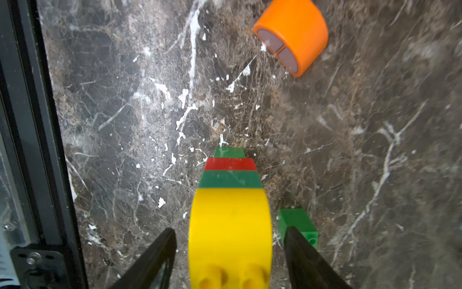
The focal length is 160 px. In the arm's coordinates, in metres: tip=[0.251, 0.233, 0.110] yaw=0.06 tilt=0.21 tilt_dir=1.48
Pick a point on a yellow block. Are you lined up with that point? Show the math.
Yellow block: at (230, 250)
Spot straight below the gripper: (228, 165)
Offset right in the picture: about -0.002 m
Offset up in the picture: about 0.020 m (as if seen from straight overhead; perspective puts the point's pixel below the landing spot)
Picture right, in the arm's axes = (cos(yaw), sin(yaw)) = (cos(0.06), sin(0.06)) = (0.998, 0.060)
Picture up, in the arm's axes = (-sin(yaw), cos(yaw)) = (-0.060, 0.998)
Move = offset right * picture right + offset up * picture up = -0.002 * (0.998, 0.060) + 0.020 * (-0.060, 0.998) = (-0.003, 0.020) m
Goal = tip + move = (0.251, 0.233) + (-0.003, 0.020) = (0.248, 0.253) m
Length of the move = sqrt((-0.003)^2 + 0.020^2) = 0.02022 m
Lined up (within 0.02 m)? 0.02022 >= 0.02, so no
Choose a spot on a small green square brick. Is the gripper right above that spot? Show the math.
Small green square brick: at (292, 217)
Spot straight below the gripper: (228, 165)
Offset right in the picture: about 0.077 m
Offset up in the picture: about -0.058 m
Picture right, in the arm's axes = (cos(yaw), sin(yaw)) = (cos(0.06), sin(0.06)) = (0.998, 0.060)
Picture up, in the arm's axes = (-sin(yaw), cos(yaw)) = (-0.060, 0.998)
Move = offset right * picture right + offset up * picture up = 0.077 * (0.998, 0.060) + (-0.058) * (-0.060, 0.998) = (0.080, -0.053) m
Goal = tip + move = (0.251, 0.233) + (0.080, -0.053) = (0.331, 0.180) m
Length of the move = sqrt(0.080^2 + (-0.053)^2) = 0.096 m
Lined up (within 0.02 m)? 0.096 >= 0.02, so no
